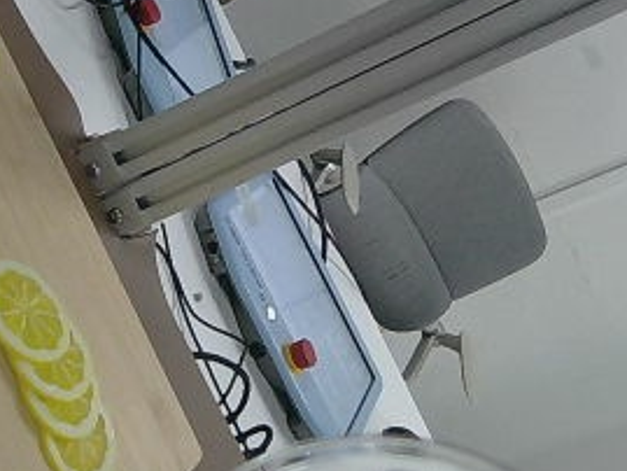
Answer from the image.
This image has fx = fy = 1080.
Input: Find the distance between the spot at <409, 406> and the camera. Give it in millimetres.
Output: 1426 millimetres
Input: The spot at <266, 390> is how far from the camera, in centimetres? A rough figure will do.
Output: 104 centimetres
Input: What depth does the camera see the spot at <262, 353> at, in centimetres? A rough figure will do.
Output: 104 centimetres
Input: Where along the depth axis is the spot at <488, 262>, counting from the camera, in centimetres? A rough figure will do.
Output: 231 centimetres
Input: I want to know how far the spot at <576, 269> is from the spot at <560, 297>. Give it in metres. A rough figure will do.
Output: 0.08 metres
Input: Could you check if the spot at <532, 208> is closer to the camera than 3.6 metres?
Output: Yes
